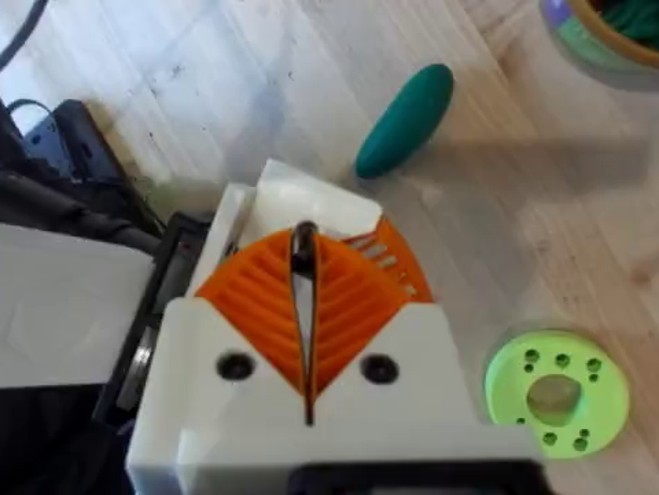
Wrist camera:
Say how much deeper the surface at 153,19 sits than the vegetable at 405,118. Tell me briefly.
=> The surface at 153,19 sits 5.8cm further back.
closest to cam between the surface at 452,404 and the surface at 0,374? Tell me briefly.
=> Pretty sure it's the surface at 452,404.
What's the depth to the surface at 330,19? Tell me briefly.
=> I'd estimate 35.9cm.
